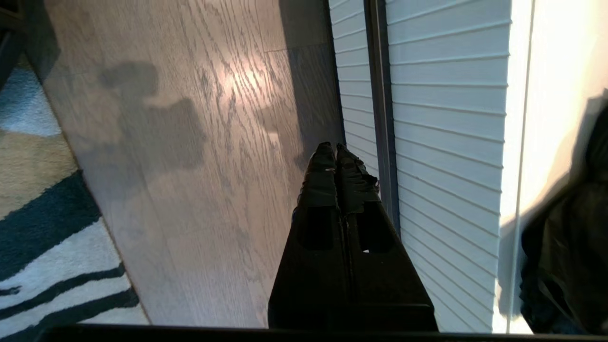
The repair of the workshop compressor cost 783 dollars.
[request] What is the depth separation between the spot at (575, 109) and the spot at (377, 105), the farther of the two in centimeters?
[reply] 12.5 centimetres
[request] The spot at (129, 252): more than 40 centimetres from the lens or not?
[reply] yes
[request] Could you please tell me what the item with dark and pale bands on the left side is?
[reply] It appears to be a patterned rug lying on the floor.
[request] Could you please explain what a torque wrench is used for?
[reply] A torque wrench is used to tighten bolts or nuts to a specific torque.
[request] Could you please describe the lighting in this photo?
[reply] Bright directional light with strong shadows
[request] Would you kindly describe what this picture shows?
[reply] A black gripper is held above a wood-grain floor, with a banded rug on the left, white ridged panels on the right and a dark item at the right edge.
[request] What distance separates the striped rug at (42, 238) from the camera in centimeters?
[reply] 52.1 centimetres
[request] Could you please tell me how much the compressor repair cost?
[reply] 783 dollars
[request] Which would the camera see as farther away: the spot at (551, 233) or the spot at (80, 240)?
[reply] the spot at (80, 240)
